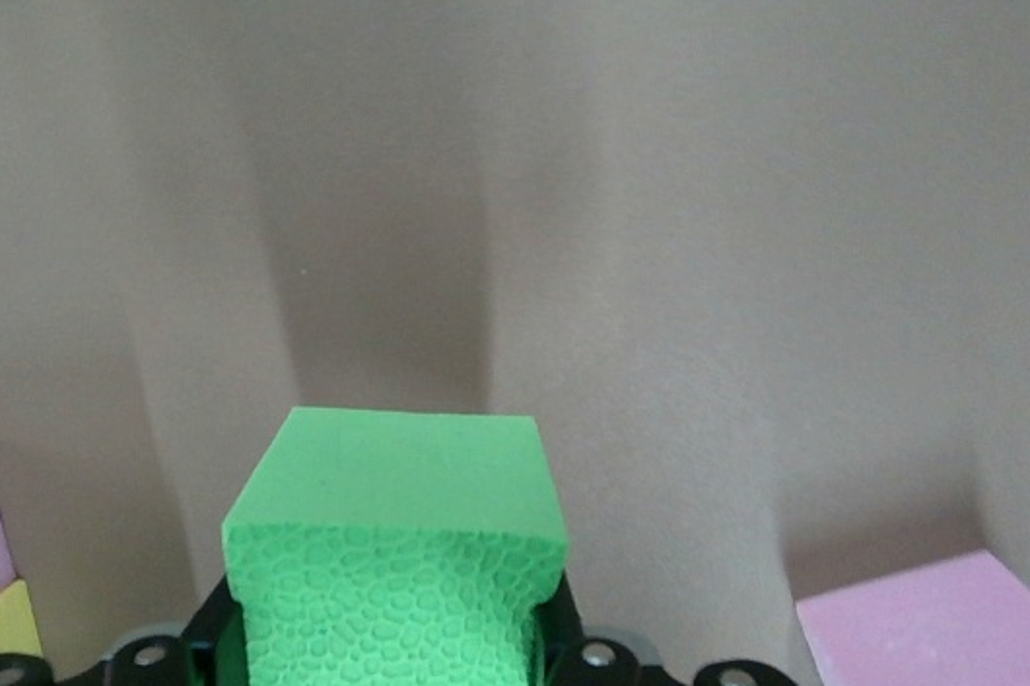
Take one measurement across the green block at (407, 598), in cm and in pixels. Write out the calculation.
Real size ≈ 5.3 cm
Endpoints: (240, 598), (545, 598)
Size in pixels = 545 − 240 = 305 px
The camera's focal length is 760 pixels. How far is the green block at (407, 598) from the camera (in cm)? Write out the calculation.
Depth = focal length × real size / size in pixels = 760 × 5.3 / 305 = 13.2 cm
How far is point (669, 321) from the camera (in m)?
0.241
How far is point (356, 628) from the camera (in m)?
0.130
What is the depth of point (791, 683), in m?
0.106
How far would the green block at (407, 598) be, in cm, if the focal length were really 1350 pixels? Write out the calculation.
Depth = focal length × real size / size in pixels = 1350 × 5.3 / 305 = 23.5 cm
